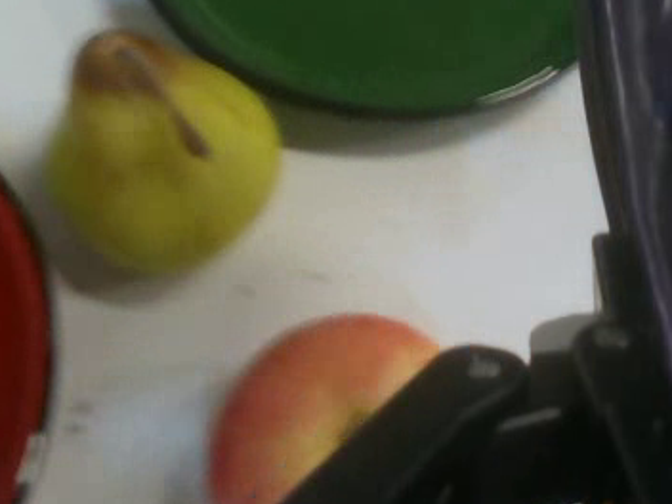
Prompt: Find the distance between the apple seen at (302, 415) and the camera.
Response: 33.3 centimetres.

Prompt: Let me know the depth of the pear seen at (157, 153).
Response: 36.7 centimetres.

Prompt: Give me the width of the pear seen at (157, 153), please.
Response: 7.2 centimetres.

